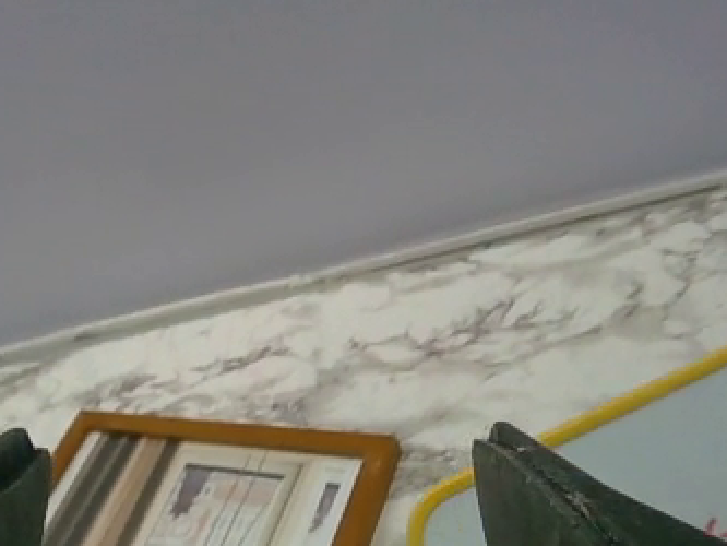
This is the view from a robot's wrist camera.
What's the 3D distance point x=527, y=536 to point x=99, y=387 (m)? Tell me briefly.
0.801 m
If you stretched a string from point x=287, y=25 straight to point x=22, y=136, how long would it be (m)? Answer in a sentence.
I'd say 0.277 m.
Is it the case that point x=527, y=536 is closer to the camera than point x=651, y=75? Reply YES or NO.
YES
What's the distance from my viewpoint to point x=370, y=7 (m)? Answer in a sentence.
The depth is 0.701 m.
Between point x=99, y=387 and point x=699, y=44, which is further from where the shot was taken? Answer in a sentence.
I'd go with point x=99, y=387.
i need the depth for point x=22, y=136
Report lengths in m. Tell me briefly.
Somewhere near 0.787 m.
